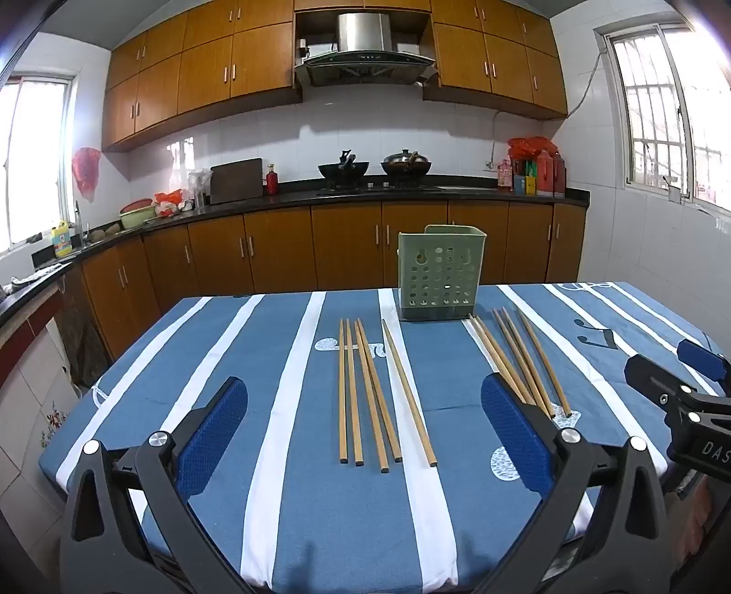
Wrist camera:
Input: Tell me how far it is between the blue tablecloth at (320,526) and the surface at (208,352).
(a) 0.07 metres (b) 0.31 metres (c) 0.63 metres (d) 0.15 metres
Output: (b) 0.31 metres
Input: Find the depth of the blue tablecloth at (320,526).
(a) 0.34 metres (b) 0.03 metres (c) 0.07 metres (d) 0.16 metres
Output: (d) 0.16 metres
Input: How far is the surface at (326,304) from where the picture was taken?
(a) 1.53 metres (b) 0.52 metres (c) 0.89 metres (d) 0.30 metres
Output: (b) 0.52 metres
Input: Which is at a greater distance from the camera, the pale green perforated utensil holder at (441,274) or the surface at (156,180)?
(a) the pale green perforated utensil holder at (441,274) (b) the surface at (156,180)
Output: (b) the surface at (156,180)
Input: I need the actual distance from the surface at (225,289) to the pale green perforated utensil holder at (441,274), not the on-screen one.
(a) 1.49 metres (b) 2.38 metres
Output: (a) 1.49 metres
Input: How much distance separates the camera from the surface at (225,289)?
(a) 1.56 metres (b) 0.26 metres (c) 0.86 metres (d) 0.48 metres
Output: (a) 1.56 metres
